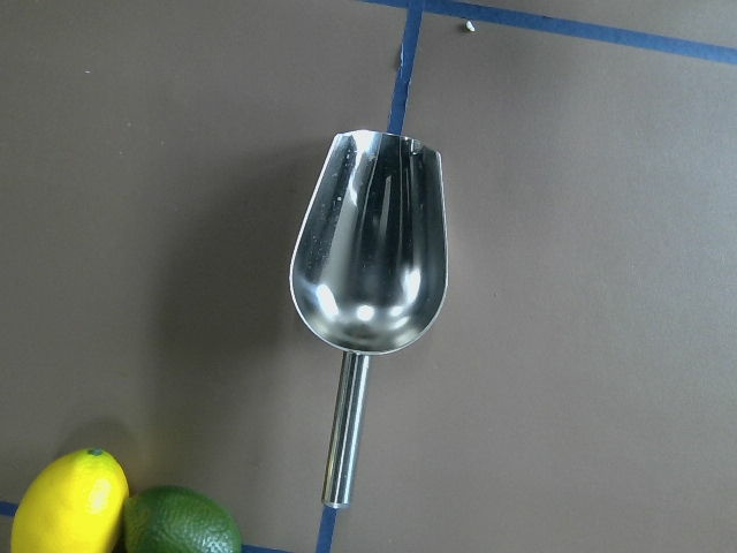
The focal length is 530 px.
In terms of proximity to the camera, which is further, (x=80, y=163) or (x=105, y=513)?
(x=80, y=163)

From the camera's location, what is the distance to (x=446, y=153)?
370 mm

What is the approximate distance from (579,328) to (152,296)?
0.992 feet

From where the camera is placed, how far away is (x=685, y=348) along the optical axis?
37.6 cm

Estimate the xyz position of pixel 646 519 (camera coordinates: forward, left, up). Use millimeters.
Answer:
(382, -199, -176)

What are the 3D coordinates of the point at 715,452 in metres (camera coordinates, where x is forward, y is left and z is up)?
(0.380, -0.248, -0.127)

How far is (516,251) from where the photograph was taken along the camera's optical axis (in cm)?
37.3

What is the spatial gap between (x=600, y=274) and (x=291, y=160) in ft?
0.755

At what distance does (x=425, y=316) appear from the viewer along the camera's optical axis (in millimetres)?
334

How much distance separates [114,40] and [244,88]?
3.77 inches

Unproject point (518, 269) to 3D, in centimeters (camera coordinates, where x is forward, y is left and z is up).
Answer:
(37.4, -10.4, 0.4)

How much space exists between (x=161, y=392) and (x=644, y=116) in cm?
38.9

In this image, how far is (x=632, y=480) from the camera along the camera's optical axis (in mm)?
381

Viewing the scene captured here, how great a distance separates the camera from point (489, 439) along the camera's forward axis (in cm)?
38.0

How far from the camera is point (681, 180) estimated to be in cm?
36.9

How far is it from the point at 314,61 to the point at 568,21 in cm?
17.6

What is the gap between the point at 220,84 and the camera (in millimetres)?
368

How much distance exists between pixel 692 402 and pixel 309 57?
1.191 ft

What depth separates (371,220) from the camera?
0.345 m
